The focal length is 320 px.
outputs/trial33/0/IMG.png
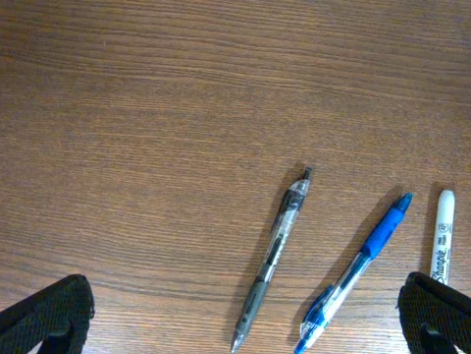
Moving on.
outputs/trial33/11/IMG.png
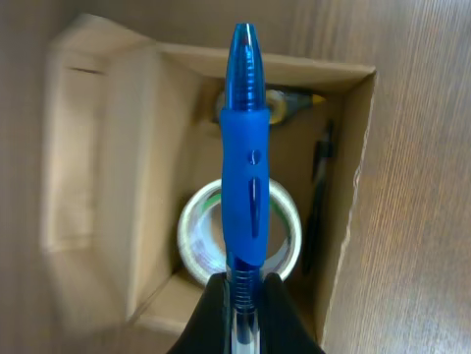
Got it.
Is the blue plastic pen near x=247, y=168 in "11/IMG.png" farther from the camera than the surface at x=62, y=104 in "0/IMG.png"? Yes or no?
no
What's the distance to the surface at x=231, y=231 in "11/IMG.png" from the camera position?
3.2 inches
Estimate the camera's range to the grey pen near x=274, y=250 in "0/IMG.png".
9.0 inches
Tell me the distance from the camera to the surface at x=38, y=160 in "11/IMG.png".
13.5 inches
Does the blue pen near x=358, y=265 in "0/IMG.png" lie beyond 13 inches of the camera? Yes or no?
no
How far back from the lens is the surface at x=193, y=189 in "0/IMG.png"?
9.5 inches
